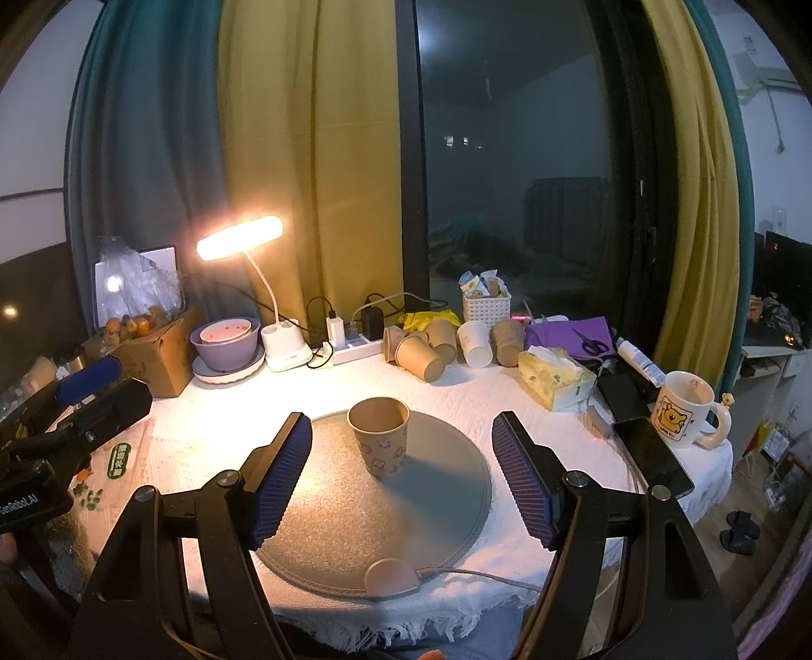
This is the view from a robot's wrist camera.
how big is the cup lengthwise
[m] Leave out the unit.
0.099

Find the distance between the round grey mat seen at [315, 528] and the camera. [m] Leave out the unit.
0.291

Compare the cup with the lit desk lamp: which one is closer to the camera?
cup

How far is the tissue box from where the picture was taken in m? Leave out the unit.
0.450

